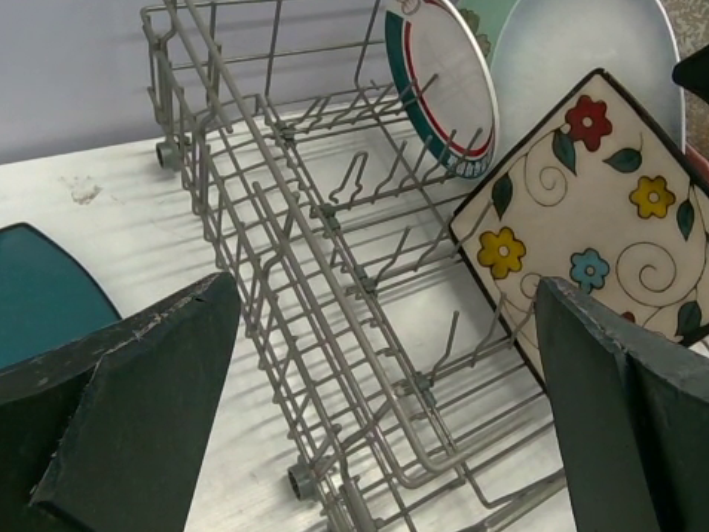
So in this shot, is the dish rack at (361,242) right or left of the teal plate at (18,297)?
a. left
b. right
b
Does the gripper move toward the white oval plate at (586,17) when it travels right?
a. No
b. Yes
b
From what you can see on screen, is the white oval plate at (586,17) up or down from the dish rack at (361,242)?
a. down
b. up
b
